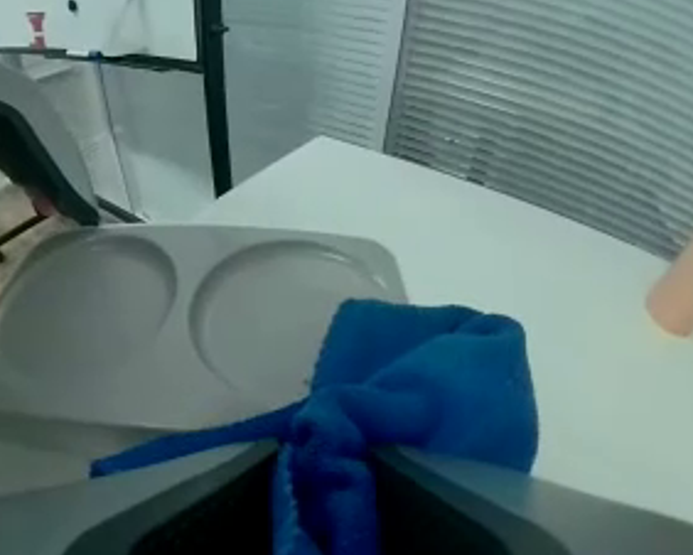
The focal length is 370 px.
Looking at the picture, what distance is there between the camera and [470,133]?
690mm

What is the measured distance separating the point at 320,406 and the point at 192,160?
1.189m

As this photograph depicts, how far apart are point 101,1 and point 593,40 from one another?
89.9cm

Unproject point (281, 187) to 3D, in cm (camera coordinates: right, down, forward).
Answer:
(-7.1, -9.9, 39.7)

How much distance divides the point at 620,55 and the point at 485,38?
235 millimetres

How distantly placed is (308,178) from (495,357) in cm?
34.8

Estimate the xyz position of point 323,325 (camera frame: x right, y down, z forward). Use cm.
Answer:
(-1.0, 2.0, 15.6)

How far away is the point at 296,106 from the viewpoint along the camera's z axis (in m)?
0.845

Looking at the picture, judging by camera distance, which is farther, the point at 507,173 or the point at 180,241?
the point at 507,173

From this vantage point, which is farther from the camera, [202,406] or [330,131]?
[330,131]

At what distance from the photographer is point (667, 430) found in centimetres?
21.1

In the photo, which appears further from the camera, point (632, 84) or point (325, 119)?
point (325, 119)

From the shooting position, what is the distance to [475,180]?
0.742 m

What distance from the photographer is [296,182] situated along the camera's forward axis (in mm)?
406

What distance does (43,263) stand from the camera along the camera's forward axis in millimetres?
153

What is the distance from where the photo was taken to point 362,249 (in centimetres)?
19.1

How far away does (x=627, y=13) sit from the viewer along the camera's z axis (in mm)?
431

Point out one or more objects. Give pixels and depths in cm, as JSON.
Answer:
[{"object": "box", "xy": [129, 313], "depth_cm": 14.5}, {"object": "cloth", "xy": [374, 435], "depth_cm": 10.5}]
